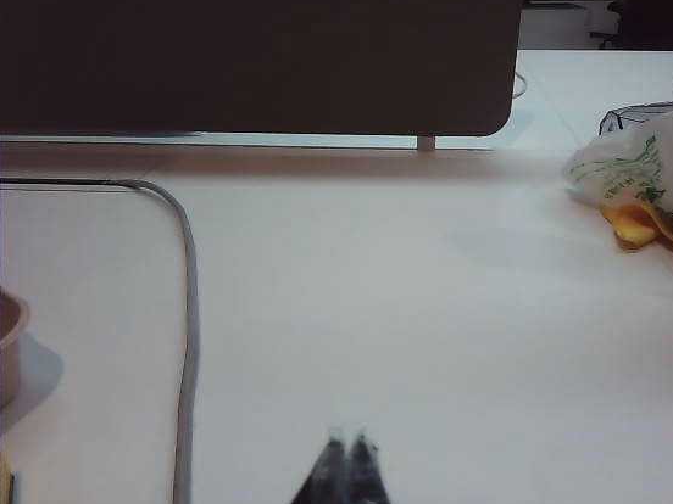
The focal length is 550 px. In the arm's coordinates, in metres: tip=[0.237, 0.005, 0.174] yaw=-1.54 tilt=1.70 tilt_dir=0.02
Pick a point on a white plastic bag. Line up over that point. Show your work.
White plastic bag: pixel (639, 172)
Going straight down, the gripper lands: below the image
Gap right in the image ~ 0.203 m
Gap up in the image ~ 0.381 m
Image right, in the arm's axes = (cos(yaw), sin(yaw)) = (cos(-1.54), sin(-1.54)) = (0.031, -1.000)
Image up, in the arm's axes = (-sin(yaw), cos(yaw)) = (1.000, 0.031)
Move = gap right * image right + gap up * image up = 0.203 * (0.031, -1.000) + 0.381 * (1.000, 0.031) = (0.387, -0.191) m
Target = tip + move = (0.237, 0.005) + (0.387, -0.191) = (0.624, -0.186) m
Length of the move = sqrt(0.387**2 + (-0.191)**2) = 0.432 m
Lined up to begin with (within 0.02 m)? 0.432 >= 0.02, so no
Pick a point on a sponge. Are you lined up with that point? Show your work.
Sponge: pixel (5, 491)
Going straight down, the gripper lands: below the image
Gap right in the image ~ -0.189 m
Gap up in the image ~ 0.117 m
Image right, in the arm's axes = (cos(yaw), sin(yaw)) = (cos(-1.54), sin(-1.54)) = (0.031, -1.000)
Image up, in the arm's axes = (-sin(yaw), cos(yaw)) = (1.000, 0.031)
Move = gap right * image right + gap up * image up = -0.189 * (0.031, -1.000) + 0.117 * (1.000, 0.031) = (0.111, 0.193) m
Target = tip + move = (0.237, 0.005) + (0.111, 0.193) = (0.348, 0.198) m
Length of the move = sqrt(0.111**2 + 0.193**2) = 0.223 m
Lined up (within 0.02 m)? 0.223 >= 0.02, so no
